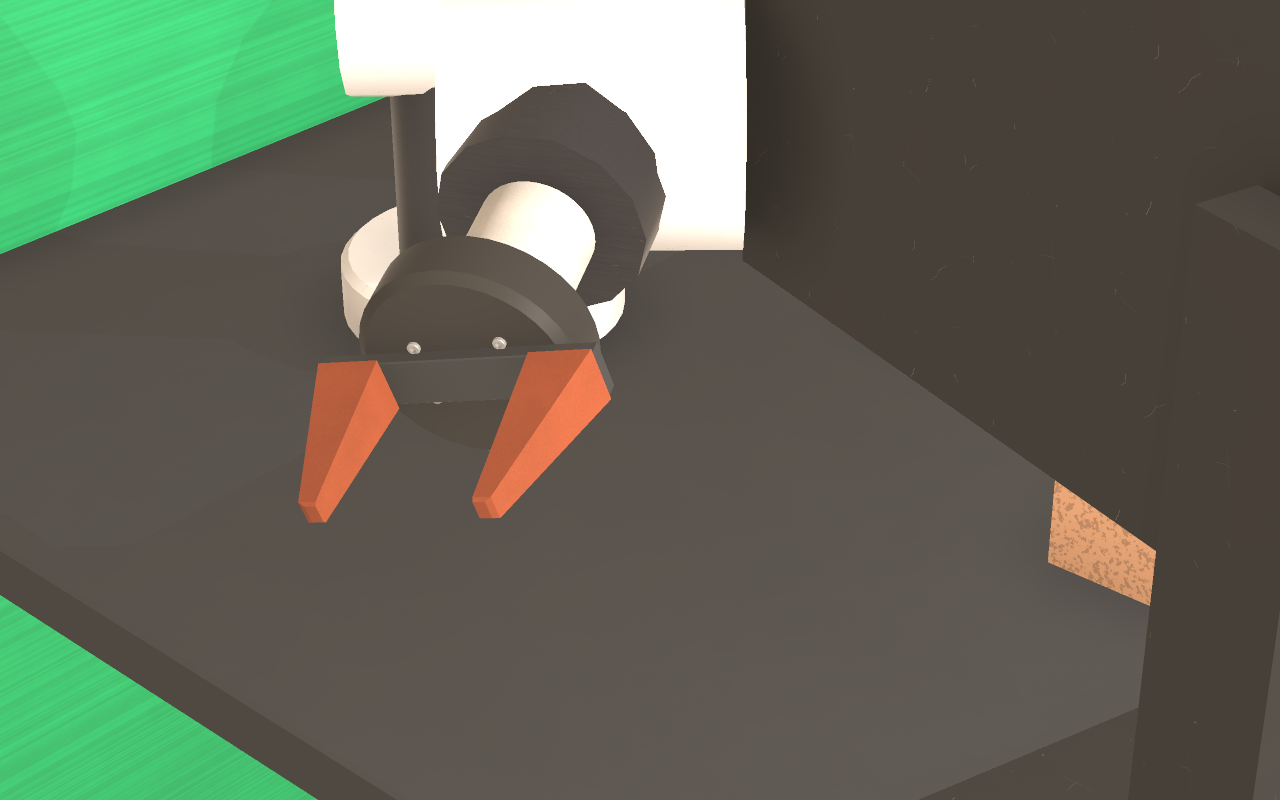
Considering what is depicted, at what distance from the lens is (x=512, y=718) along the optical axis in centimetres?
100.8

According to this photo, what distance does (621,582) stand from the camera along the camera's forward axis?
1089 mm

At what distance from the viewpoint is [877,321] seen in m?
0.982

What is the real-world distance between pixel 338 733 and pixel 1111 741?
0.298 meters

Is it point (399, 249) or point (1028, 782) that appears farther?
point (399, 249)

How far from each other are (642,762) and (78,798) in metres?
0.661

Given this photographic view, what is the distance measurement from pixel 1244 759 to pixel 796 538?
33.1 cm

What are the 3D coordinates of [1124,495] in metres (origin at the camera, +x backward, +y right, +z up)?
(-0.877, 0.166, -0.033)

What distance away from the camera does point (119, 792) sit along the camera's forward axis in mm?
1567

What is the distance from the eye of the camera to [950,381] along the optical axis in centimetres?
95.0

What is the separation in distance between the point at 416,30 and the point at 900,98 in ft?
1.035

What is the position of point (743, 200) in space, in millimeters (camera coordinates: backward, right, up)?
(-978, 39, 76)

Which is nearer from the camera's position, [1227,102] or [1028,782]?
[1227,102]

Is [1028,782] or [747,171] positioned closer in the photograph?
[1028,782]

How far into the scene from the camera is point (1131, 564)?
1.069 metres

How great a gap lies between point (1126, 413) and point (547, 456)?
0.195 meters

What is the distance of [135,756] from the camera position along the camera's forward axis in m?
1.567

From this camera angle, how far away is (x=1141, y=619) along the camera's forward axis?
1.063 meters

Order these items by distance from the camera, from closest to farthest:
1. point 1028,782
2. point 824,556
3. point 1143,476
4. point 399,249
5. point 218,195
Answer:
point 1143,476 → point 1028,782 → point 824,556 → point 399,249 → point 218,195

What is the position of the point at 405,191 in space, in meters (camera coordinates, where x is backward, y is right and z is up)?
(-1.244, -0.114, 0.101)

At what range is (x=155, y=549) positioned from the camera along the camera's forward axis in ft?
3.653

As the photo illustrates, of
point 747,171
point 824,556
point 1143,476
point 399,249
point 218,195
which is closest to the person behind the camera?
point 1143,476

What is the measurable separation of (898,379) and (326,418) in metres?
0.413
